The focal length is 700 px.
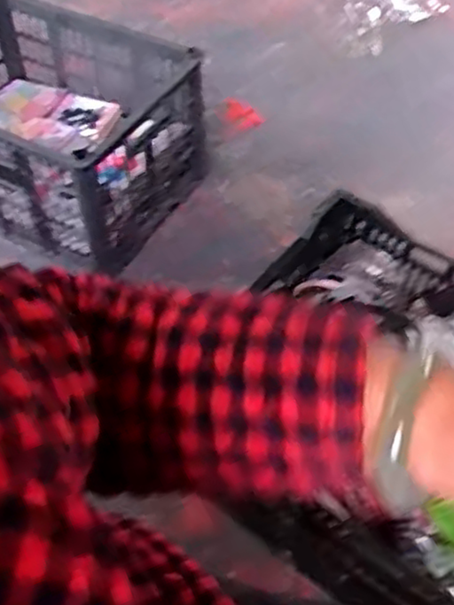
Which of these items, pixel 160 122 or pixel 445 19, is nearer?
pixel 160 122

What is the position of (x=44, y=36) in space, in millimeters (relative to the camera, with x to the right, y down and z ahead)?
(-365, -533, 1356)

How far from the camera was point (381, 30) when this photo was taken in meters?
1.62

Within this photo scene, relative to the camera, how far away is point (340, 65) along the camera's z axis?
1558 mm

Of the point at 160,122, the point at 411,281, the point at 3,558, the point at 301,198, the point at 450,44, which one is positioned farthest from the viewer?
the point at 450,44

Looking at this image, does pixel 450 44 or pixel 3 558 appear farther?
pixel 450 44

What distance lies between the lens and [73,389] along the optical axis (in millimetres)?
306

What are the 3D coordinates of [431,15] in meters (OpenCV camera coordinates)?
(0.499, -0.701, 1.682)

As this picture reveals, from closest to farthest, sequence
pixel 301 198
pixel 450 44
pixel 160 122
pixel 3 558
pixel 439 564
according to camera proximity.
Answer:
pixel 3 558
pixel 439 564
pixel 160 122
pixel 301 198
pixel 450 44

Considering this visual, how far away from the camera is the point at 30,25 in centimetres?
134.3

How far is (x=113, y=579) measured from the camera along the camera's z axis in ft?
0.70

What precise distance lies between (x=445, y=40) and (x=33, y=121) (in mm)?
958

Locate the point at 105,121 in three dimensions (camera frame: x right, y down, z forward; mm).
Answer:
(-236, -349, 1321)

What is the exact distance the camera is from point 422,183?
1.31 metres

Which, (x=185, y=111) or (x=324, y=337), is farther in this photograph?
(x=185, y=111)

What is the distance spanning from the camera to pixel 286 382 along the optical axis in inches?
12.51

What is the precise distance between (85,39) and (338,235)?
668 mm

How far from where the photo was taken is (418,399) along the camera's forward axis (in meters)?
0.30

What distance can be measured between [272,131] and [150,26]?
55.0cm

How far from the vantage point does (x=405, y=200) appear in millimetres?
1280

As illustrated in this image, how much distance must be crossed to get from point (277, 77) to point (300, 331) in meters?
1.53

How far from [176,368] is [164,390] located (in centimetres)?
1.2

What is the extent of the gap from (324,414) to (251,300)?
74mm
